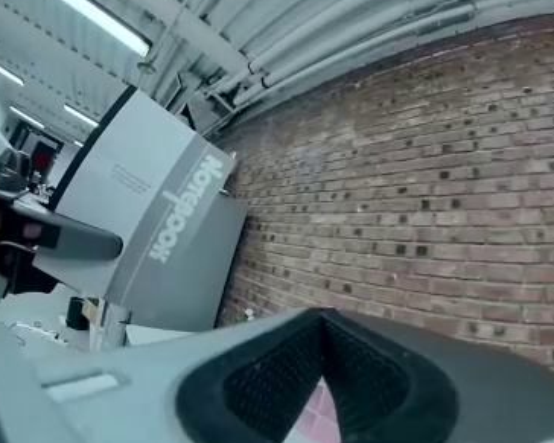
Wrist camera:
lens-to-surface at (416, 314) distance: 0.657 m
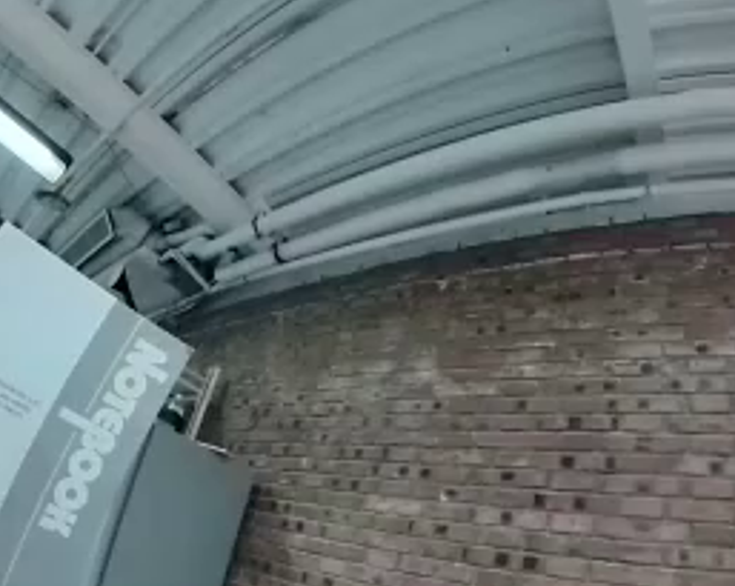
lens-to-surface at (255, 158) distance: 2.189 m
